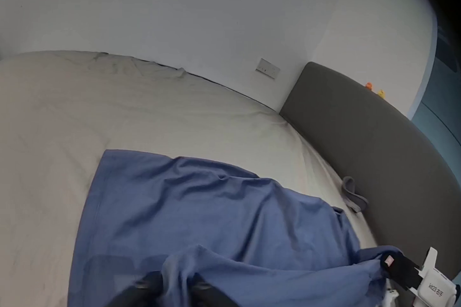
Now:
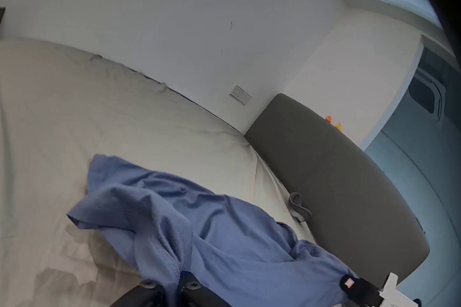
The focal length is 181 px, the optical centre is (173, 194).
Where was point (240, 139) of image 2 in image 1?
[277, 118]
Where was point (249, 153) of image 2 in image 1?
[290, 134]
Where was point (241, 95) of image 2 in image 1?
[269, 69]
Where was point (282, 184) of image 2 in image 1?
[331, 168]
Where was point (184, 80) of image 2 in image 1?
[203, 62]
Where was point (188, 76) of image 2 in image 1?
[206, 56]
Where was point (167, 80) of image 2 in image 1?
[185, 65]
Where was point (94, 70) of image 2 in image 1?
[98, 68]
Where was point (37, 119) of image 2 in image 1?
[23, 142]
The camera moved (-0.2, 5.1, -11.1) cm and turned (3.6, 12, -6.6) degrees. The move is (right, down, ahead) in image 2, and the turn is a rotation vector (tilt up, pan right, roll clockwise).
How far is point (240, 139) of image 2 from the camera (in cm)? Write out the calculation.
In image 1: (277, 118)
Lens distortion: too large to triangulate
Depth ≈ 121.0 cm
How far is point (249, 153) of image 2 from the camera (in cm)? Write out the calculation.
In image 1: (290, 134)
Lens distortion: too large to triangulate
Depth ≈ 102.2 cm
